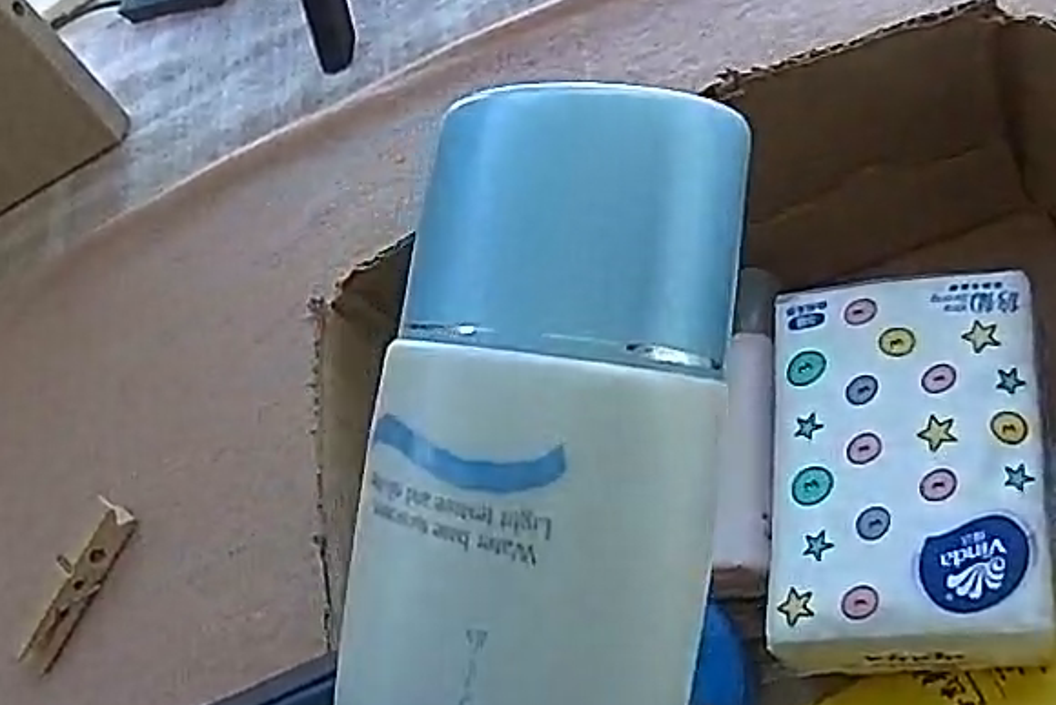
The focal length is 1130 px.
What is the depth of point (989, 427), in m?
0.19
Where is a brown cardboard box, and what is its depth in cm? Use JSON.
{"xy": [960, 141], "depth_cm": 22.6}
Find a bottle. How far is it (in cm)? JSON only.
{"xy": [545, 436], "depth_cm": 11.3}
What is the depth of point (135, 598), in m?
0.33
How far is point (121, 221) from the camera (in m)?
0.41
